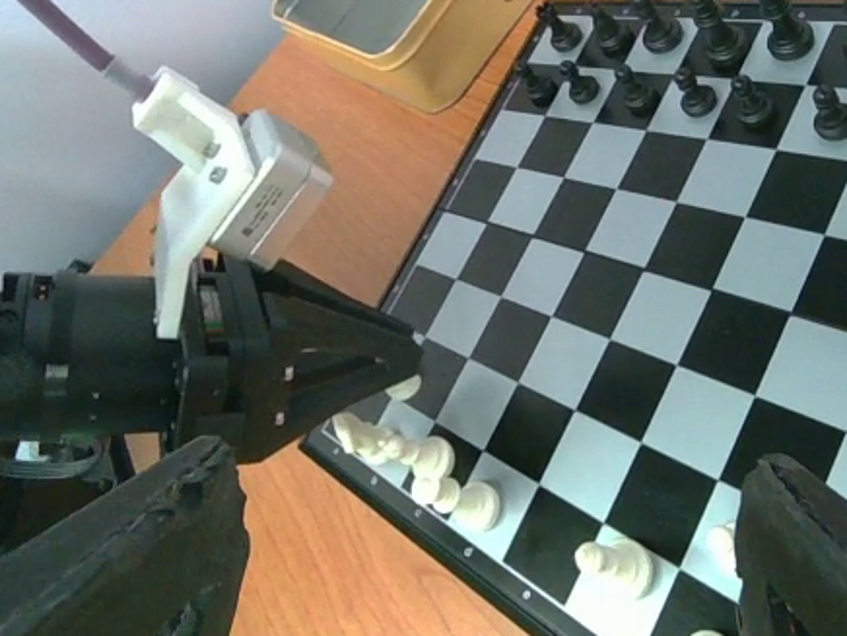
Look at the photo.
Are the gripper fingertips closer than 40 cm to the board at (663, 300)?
Yes
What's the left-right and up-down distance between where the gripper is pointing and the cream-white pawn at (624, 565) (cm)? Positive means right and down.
(4.2, 14.1)
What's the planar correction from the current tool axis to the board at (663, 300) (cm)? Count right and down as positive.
(6.6, 9.5)
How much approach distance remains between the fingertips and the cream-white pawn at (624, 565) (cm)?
9.7
